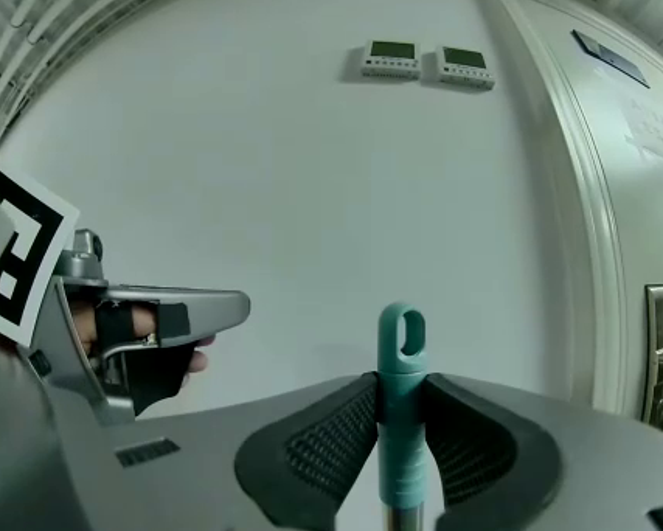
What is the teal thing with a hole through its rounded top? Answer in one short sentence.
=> It is the end of a handle attached to a metal pole.
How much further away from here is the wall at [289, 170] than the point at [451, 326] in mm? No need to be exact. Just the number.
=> 65
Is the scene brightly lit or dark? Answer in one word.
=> Bright
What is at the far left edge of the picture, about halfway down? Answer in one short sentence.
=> It is a white card with a black square marker pattern printed on it.
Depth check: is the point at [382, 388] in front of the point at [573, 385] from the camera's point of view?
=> yep
